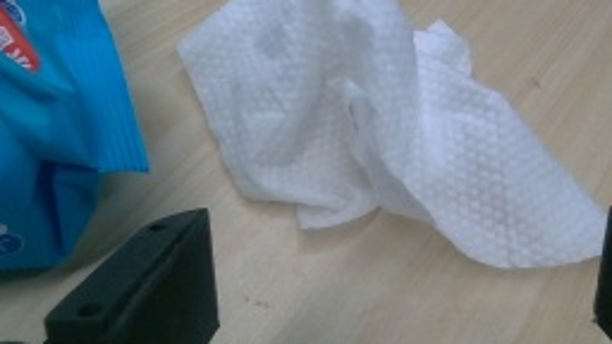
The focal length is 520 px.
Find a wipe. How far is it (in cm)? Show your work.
Position in the image: (357, 123)
Edges: (299, 220), (471, 79)
Apparent span = √((471 - 299)² + (220 - 79)²) = 222 px
Physical span ≈ 7.3 cm
Distance = focal length · physical span / apparent span = 520 · 7.3 / 222 = 17.1 cm
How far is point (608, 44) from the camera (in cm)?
24.4
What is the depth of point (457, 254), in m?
0.17
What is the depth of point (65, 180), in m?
0.12
